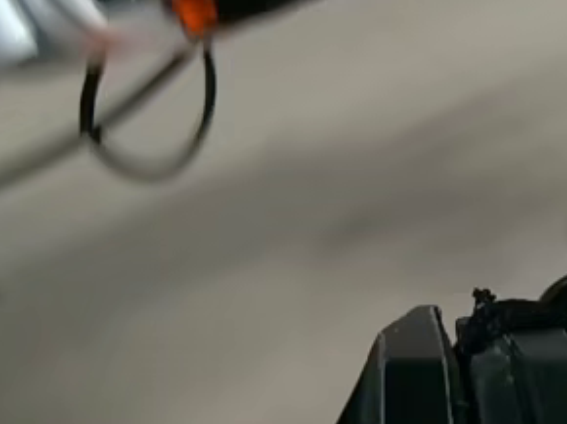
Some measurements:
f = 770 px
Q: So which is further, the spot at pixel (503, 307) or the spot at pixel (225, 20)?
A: the spot at pixel (225, 20)
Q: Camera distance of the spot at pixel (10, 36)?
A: roughly 21.0 centimetres
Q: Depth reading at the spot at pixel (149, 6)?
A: roughly 17.7 centimetres
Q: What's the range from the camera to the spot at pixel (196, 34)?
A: roughly 16.8 centimetres
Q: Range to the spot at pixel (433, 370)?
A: roughly 7.4 centimetres
